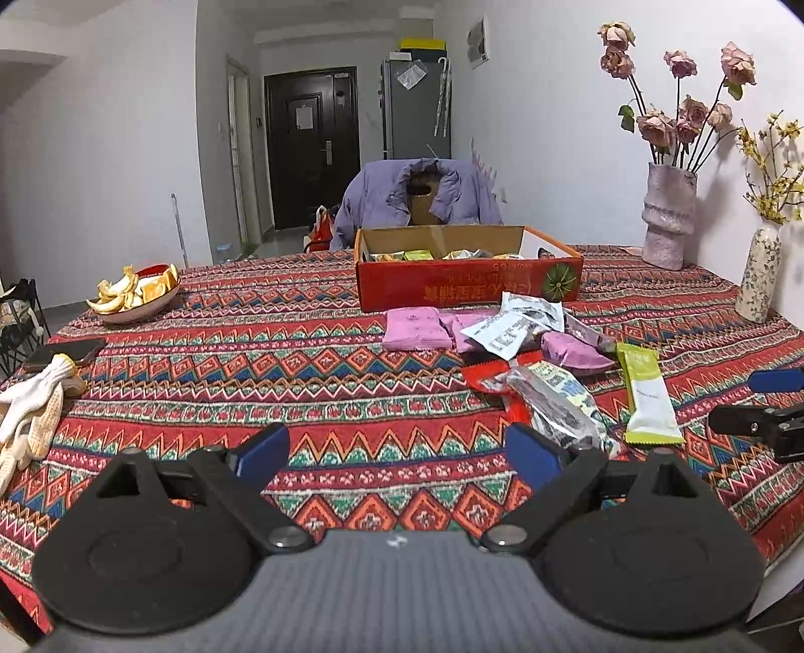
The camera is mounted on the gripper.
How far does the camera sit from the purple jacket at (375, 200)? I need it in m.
about 1.315 metres
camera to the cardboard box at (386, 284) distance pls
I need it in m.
about 0.485 metres
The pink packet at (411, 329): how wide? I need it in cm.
about 6.5 centimetres
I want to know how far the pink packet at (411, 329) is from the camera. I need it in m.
about 0.417 metres
